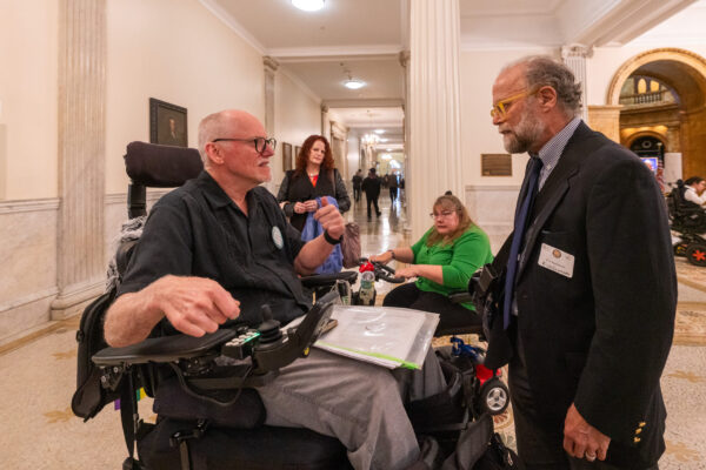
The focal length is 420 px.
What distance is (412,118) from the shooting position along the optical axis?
174 inches

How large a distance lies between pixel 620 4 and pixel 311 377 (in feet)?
29.0

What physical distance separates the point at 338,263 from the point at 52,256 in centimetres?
291

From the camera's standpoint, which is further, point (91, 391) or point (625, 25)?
point (625, 25)

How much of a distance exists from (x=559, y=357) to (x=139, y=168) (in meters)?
1.64

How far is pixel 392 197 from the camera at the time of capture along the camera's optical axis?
21250 mm

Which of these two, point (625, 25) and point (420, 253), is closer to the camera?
point (420, 253)

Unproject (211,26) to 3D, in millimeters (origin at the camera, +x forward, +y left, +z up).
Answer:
(7621, 2576, 3794)

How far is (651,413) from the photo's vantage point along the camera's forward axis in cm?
108

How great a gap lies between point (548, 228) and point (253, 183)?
46.1 inches

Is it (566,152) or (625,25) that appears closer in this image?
(566,152)

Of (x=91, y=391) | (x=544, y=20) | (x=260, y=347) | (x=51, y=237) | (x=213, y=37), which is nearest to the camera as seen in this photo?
(x=260, y=347)

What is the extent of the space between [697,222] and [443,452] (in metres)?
7.24

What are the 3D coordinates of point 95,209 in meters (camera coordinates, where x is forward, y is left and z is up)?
(4.53, 2.78, 0.27)

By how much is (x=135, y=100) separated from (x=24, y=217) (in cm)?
234

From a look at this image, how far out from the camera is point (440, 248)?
2451 mm

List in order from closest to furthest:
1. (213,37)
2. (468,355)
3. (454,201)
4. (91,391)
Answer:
(91,391)
(468,355)
(454,201)
(213,37)

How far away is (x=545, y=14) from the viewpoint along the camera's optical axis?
29.9ft

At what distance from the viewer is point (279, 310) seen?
1.54m

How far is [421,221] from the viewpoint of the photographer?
14.3ft

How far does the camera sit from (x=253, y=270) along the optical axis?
5.15ft

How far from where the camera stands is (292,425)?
119cm

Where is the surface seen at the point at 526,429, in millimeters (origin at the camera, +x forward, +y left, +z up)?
(1283, -531, -596)
